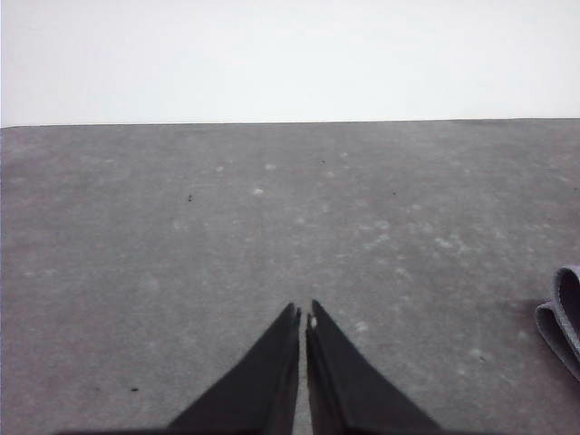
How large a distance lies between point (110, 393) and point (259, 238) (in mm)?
187

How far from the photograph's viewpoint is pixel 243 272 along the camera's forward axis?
0.351 m

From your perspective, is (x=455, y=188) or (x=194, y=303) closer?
(x=194, y=303)

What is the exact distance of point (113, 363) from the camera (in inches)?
10.44

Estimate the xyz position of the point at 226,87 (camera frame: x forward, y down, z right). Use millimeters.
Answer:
(679, -213, -124)

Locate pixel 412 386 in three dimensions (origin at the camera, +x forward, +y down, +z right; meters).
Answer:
(0.254, 0.104, 0.068)

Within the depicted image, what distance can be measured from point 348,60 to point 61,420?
621 mm

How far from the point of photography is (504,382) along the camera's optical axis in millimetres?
258

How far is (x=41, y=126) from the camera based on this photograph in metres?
0.674

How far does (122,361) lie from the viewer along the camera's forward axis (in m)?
0.268

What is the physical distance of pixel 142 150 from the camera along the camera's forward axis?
59.2 centimetres

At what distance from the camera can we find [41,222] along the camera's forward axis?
1.352 ft

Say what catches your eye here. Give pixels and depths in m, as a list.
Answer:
- cloth (564,317): 0.274 m
- table (182,227): 0.412 m

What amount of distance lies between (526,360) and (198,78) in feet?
1.960

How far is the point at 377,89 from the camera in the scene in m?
0.709

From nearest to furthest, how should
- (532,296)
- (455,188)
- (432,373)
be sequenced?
1. (432,373)
2. (532,296)
3. (455,188)

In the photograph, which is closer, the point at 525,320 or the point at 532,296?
the point at 525,320

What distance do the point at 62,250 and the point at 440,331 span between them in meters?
0.327
